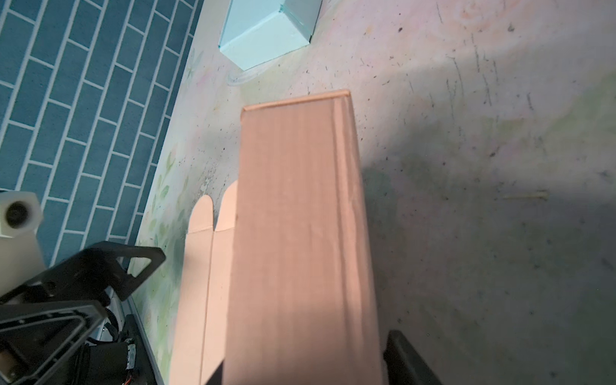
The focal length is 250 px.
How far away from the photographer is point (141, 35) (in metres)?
0.655

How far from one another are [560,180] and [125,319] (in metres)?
0.655

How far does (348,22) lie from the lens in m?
0.237

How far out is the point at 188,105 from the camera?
0.565 meters

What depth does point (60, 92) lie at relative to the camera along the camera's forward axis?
1.880 feet

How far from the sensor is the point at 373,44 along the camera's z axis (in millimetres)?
208

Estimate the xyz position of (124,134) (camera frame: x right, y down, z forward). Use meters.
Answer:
(-0.452, -0.133, 0.654)

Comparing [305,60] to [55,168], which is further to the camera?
[55,168]

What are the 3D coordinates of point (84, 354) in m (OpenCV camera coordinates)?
(-0.328, 0.223, 0.381)

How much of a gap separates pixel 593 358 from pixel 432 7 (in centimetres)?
19.8

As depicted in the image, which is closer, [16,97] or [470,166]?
[470,166]

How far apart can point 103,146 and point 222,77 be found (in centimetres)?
39.3

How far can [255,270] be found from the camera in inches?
2.76

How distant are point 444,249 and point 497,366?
52 mm

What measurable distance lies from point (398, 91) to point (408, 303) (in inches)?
5.18

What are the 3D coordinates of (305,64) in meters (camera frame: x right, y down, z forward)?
(-0.001, -0.125, 0.272)

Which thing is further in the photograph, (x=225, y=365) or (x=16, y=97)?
(x=16, y=97)

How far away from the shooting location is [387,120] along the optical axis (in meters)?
0.181

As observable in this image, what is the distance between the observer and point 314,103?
0.089 m

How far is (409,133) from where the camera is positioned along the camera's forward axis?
167 millimetres

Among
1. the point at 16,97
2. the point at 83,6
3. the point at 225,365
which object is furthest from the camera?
the point at 83,6

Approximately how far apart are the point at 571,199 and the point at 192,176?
0.460 meters

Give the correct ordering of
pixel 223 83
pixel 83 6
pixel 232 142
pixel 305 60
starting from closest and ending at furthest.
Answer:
pixel 305 60 < pixel 232 142 < pixel 223 83 < pixel 83 6
